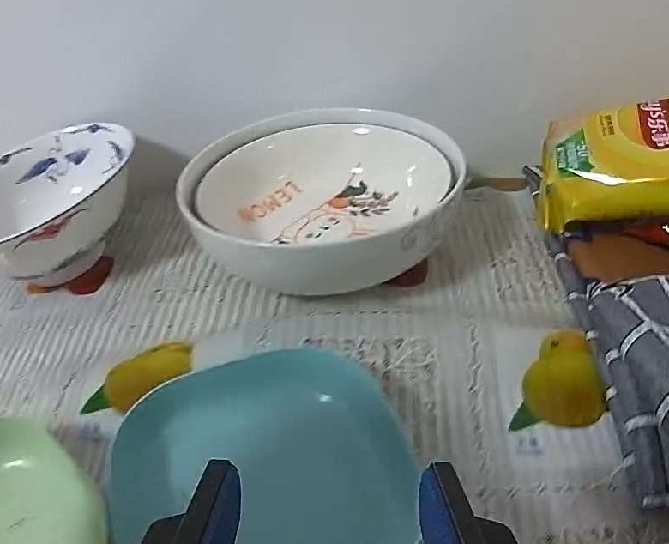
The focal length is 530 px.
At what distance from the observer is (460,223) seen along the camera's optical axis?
0.410 meters

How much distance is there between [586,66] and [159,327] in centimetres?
40.4

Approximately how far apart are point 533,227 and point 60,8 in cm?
44.7

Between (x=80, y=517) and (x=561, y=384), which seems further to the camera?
(x=561, y=384)

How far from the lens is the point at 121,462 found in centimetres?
23.8

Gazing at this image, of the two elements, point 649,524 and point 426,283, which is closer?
point 649,524

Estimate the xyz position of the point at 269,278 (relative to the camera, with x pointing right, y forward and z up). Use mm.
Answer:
(-39, 319, -4)

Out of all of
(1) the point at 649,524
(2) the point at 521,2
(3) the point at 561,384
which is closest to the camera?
(1) the point at 649,524

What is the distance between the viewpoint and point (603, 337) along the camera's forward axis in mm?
274

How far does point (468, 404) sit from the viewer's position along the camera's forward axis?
278 mm

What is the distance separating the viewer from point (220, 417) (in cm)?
27.3

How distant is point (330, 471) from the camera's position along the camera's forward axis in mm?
248

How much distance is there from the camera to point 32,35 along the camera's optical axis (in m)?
0.397

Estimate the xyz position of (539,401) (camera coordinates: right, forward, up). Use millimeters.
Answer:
(115, 275, -70)

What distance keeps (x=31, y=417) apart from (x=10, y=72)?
1.108 ft

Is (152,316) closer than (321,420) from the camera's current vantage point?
No

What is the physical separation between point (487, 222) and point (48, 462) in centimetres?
35.0

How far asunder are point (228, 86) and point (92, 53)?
0.432 feet

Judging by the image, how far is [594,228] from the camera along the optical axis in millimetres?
378

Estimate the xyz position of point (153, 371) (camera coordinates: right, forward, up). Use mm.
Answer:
(-110, 302, -58)

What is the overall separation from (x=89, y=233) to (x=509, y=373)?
0.305m

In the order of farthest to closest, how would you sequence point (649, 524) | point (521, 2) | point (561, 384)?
point (521, 2), point (561, 384), point (649, 524)

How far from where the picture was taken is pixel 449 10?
38.6 cm
